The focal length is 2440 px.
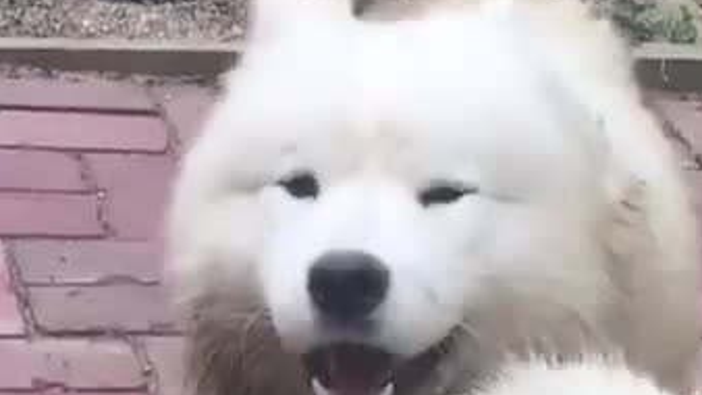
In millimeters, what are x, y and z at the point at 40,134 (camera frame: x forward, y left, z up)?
(4548, 579, 118)

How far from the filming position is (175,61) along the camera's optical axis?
4.89 meters

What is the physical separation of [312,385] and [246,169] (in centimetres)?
25

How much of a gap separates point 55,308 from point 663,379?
4.46ft

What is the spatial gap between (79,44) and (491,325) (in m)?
2.41

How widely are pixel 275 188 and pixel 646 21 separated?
267 centimetres

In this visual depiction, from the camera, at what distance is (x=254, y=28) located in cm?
297

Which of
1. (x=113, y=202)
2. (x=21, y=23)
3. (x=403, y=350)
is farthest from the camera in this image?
(x=21, y=23)

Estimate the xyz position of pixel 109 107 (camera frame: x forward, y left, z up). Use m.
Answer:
(4.71, 0.47, 0.17)

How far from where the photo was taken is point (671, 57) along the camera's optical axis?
16.6 feet

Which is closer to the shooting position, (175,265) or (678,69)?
(175,265)

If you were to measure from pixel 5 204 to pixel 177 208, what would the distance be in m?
1.44

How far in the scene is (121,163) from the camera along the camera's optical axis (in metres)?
4.46

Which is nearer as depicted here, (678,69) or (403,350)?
(403,350)

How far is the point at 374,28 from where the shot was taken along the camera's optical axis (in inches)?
113

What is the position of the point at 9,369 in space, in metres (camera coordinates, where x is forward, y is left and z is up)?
(3.67, 0.52, -0.26)

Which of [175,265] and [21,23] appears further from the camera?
[21,23]

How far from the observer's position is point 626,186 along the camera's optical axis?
9.18ft

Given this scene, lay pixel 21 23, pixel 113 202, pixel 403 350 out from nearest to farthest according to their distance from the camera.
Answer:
pixel 403 350 → pixel 113 202 → pixel 21 23

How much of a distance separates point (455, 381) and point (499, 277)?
0.13 meters

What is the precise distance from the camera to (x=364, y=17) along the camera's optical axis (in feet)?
10.4

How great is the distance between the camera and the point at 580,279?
2.65m

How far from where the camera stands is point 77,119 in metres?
4.64
